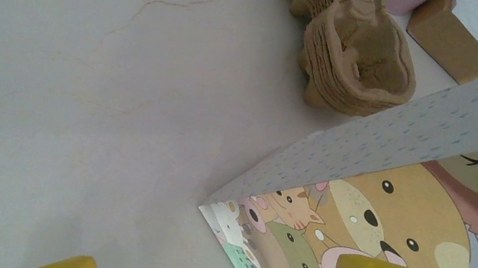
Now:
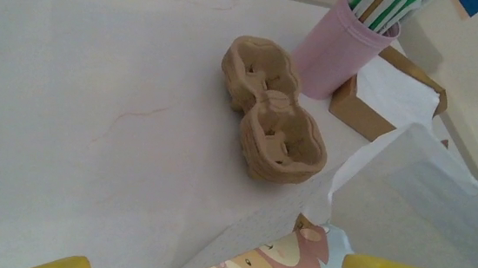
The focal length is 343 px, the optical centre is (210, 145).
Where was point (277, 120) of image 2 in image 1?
[354, 31]
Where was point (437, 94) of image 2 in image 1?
out of view
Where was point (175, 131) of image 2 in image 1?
[217, 32]
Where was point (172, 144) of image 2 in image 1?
[213, 49]
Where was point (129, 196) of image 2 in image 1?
[154, 110]
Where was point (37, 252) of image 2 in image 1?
[32, 172]
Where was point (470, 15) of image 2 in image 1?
out of view
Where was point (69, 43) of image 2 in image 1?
out of view
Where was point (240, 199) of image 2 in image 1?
[291, 130]
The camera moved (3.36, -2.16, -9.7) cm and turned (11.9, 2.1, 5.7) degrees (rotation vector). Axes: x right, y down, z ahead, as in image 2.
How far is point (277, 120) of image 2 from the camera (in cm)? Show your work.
Match in image 1: (354, 31)
Lens distortion: small
Without the rotation = (354, 31) rotated by (-11.9, -2.1, -5.7) degrees = (325, 95)
Shift in x = 325 - 277 = 48 px
Pixels from centre = 325 - 210 = 115 px
Depth = (focal length × move right - pixels from centre × move ahead) / shift = (343 × 3.36 - 115 × (-9.7)) / 48 = (1152.48 - (-1115.5)) / 48 = 2267.98 / 48 = 47.2 cm
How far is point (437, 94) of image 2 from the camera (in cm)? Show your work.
Match in image 1: out of view, so can't triangulate
Estimated depth ≈ 69.9 cm
